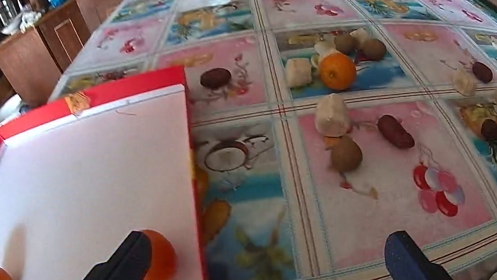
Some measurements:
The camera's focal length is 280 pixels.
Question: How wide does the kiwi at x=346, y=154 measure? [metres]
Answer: roughly 0.021m

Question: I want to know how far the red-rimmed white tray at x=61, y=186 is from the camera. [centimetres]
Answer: roughly 18.5cm

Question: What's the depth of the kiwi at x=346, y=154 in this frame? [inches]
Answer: roughly 6.8in

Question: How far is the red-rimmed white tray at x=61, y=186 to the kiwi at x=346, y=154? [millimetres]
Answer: roughly 226mm

